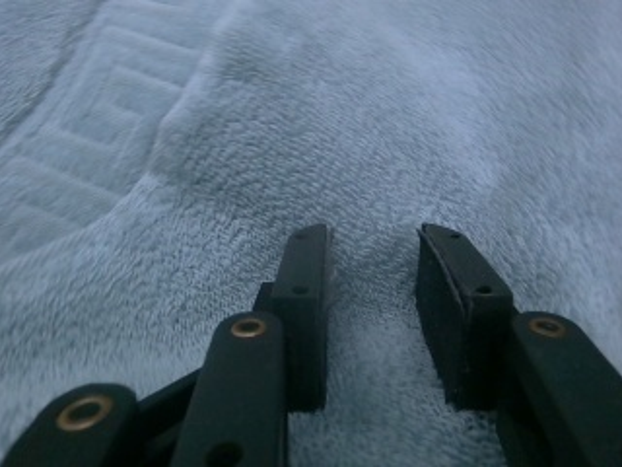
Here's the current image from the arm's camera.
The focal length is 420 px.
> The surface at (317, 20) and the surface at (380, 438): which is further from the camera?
the surface at (317, 20)
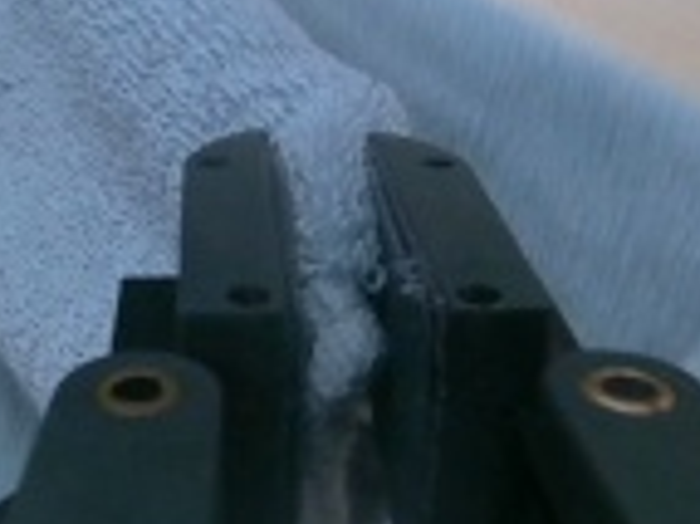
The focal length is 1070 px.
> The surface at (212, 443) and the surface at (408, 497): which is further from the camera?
the surface at (408, 497)
